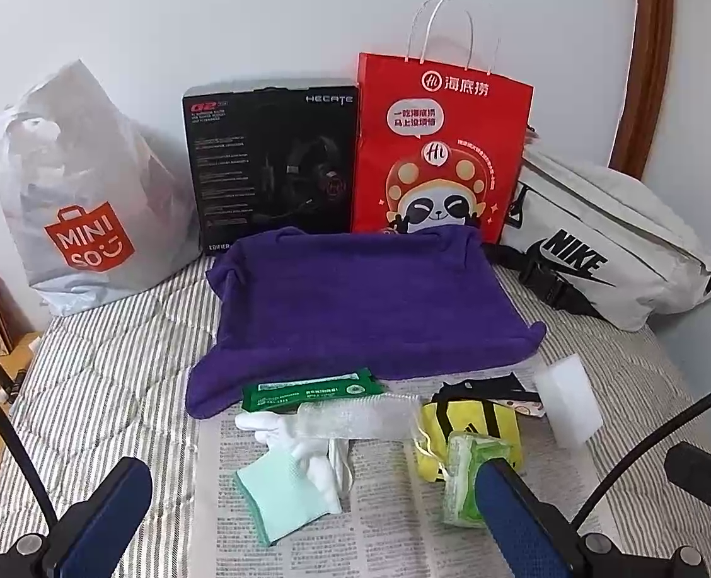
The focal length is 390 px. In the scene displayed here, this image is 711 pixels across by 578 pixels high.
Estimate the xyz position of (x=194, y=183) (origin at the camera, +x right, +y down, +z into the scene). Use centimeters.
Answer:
(-20.1, -14.1, 45.7)

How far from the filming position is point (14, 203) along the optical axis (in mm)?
291

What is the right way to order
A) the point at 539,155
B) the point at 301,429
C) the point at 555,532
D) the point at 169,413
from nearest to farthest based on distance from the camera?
the point at 555,532, the point at 301,429, the point at 169,413, the point at 539,155

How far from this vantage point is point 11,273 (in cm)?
52.9

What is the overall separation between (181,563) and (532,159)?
24.14 inches

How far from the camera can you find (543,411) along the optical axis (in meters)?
0.33

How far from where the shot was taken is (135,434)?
1.000 ft

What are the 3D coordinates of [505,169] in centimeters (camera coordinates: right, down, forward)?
(21.3, -17.3, 50.4)

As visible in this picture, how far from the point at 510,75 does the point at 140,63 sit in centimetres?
54.4

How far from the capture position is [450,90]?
1.424ft

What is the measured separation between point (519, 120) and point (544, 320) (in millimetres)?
272

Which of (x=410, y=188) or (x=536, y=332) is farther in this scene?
(x=410, y=188)

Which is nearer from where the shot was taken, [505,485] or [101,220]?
[505,485]

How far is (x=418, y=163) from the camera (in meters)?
0.49

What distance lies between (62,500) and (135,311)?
0.840 feet

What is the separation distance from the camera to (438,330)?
437mm

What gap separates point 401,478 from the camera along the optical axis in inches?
11.72

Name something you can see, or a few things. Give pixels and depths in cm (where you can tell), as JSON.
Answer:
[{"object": "clear plastic wrap", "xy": [358, 416]}, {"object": "pale green cloth", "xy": [285, 495], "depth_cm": 26.1}, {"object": "purple towel", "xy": [358, 304], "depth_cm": 46.3}, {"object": "black headset box", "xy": [271, 159], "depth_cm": 46.1}, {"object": "green wipes packet", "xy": [314, 391], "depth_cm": 33.9}, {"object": "newspaper", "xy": [358, 555], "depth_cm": 24.1}]
